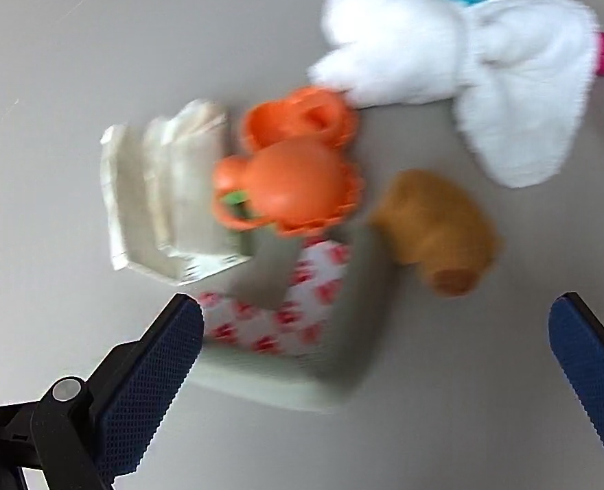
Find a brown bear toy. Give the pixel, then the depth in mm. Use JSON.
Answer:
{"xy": [438, 234], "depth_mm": 129}

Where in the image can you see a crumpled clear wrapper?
(164, 199)

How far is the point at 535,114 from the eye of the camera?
16.8 centimetres

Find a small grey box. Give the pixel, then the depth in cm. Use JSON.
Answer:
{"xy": [308, 371], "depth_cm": 11.5}

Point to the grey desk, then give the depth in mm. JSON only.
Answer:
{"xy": [136, 51], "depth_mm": 259}

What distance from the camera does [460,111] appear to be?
0.529ft

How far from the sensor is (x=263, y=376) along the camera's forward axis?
0.387 feet

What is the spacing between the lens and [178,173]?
166 millimetres

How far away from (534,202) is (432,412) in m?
0.097

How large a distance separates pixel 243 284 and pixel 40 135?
18.8cm

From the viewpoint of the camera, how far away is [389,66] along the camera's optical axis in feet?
0.513

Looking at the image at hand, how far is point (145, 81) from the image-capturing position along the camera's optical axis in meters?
0.239

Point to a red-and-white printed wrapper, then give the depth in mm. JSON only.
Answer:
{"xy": [287, 309], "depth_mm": 139}

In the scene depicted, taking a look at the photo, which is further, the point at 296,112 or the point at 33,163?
the point at 33,163

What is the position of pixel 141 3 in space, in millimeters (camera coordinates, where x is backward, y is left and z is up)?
(-296, 144, 192)

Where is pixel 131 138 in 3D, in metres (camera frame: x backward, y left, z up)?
(-0.174, 0.077, 0.044)

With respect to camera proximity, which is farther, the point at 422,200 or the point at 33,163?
the point at 33,163

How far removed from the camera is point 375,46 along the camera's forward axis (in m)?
0.153

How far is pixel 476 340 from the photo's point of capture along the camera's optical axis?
13.8 centimetres

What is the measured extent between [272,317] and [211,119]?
9.2 cm

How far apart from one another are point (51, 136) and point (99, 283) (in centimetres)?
12.3

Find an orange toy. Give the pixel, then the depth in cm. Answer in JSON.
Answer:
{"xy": [294, 172], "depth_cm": 15.1}
